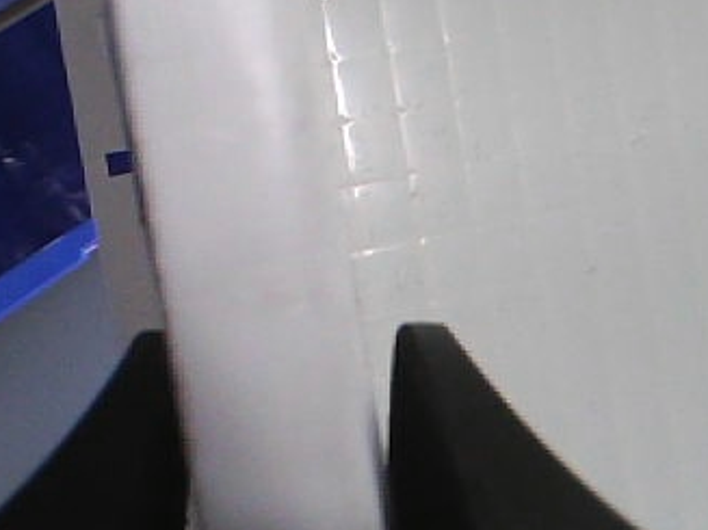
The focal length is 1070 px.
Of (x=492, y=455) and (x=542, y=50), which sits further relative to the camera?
(x=542, y=50)

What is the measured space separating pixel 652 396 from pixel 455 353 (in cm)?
22.4

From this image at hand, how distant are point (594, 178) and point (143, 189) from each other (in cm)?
24.4

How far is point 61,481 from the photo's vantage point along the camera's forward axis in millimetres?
86

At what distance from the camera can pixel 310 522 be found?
0.303 ft

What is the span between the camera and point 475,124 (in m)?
0.307

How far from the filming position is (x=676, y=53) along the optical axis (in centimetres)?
32.3

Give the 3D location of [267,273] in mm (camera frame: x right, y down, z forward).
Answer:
(-7, 1, 92)

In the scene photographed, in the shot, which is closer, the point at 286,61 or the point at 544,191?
the point at 286,61

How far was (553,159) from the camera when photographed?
0.314 metres

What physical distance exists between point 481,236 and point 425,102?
0.136 feet

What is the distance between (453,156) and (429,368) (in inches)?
7.90

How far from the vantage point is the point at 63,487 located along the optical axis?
0.086 metres

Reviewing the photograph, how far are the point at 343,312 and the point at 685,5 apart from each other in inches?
10.41

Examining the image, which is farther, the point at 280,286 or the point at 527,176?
the point at 527,176

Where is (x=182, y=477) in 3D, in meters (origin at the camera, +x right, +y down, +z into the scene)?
(-0.016, 0.020, 0.102)

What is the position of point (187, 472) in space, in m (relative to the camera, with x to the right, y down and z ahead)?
(-0.015, 0.019, 0.100)

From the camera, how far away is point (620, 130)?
1.049 ft

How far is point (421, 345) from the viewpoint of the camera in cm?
11.7

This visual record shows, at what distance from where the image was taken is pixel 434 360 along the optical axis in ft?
0.370
